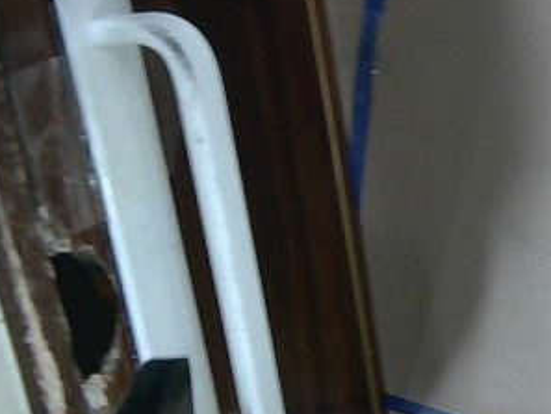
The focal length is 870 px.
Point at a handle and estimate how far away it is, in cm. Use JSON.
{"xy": [104, 36], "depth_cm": 23.7}
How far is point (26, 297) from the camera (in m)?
0.22
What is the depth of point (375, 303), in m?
0.43
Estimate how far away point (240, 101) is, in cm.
32.1
